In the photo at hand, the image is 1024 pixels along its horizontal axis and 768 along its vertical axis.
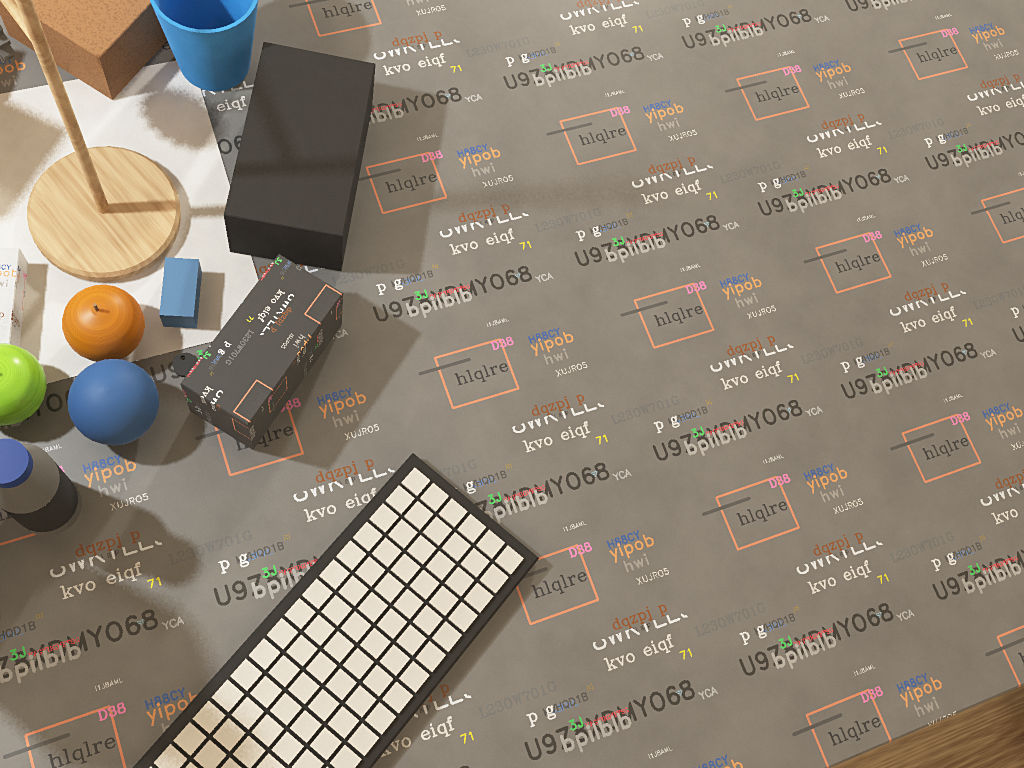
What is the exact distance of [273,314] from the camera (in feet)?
2.788

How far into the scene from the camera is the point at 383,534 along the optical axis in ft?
2.838

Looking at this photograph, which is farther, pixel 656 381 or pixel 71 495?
pixel 656 381

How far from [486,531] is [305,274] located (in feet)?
0.799

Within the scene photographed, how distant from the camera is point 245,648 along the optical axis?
2.696ft

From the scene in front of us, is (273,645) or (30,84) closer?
(273,645)

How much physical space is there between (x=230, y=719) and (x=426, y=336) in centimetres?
33.6

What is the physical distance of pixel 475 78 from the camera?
3.369 ft

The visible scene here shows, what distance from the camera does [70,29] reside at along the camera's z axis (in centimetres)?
90.6

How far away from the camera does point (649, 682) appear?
2.872 ft

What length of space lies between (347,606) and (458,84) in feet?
1.577

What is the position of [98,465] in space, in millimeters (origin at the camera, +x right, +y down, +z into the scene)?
(-317, 62, 861)

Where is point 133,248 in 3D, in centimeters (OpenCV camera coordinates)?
(-30.5, -10.9, 90.6)

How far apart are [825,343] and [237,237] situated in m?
0.514

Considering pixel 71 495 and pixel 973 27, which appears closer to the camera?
pixel 71 495

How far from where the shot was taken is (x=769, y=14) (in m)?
1.105

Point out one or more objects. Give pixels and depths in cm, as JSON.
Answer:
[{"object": "bottle", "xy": [36, 489], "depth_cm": 74.8}, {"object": "keyboard", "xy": [355, 637], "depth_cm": 83.4}]

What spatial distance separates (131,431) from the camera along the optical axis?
0.830 metres
